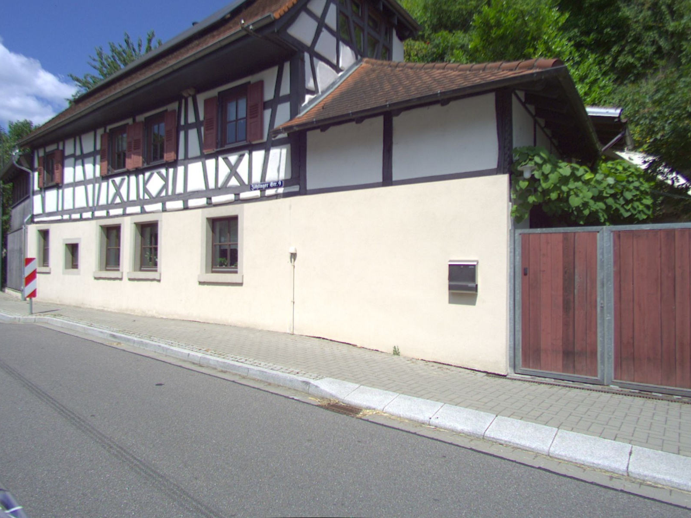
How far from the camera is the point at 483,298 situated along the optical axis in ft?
19.7

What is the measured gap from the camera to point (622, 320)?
533 centimetres

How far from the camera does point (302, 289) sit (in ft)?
25.3

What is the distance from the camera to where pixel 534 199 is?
593 centimetres

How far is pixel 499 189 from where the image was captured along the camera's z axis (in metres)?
5.94

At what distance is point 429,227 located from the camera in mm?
6451

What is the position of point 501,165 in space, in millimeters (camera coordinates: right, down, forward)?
(2143, -1260, 6088)

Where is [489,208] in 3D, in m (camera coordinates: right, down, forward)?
(1.93, -0.66, 5.94)

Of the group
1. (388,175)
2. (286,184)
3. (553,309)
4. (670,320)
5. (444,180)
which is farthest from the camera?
(286,184)

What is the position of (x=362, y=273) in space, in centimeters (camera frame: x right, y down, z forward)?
(28, 23, 703)

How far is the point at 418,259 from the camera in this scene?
650 cm

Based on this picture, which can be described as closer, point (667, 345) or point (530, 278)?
point (667, 345)

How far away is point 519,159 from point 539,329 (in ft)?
7.46

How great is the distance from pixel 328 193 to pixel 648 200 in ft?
21.0

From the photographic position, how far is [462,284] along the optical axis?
6.05 meters

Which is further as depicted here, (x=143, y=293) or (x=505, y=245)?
(x=143, y=293)

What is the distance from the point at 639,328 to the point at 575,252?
1079 millimetres

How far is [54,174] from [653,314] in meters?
15.5

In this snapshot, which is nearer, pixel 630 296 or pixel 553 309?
pixel 630 296

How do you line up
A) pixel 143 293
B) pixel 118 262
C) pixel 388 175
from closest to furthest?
pixel 388 175
pixel 143 293
pixel 118 262

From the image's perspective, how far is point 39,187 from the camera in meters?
13.9

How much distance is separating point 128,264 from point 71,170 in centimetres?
454

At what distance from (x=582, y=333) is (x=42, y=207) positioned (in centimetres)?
1579
